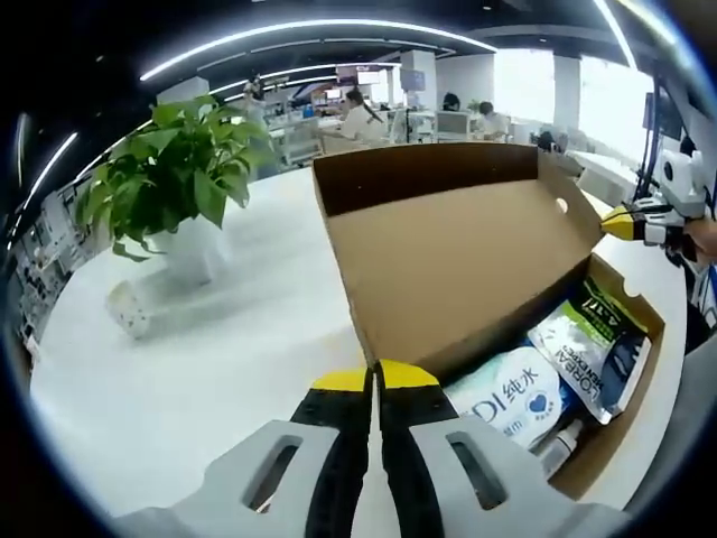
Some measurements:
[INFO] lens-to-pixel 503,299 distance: 0.179 m
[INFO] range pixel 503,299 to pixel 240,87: 6.620 m
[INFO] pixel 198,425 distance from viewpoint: 0.160 m
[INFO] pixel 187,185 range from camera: 0.232 m
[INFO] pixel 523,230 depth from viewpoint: 0.226 m
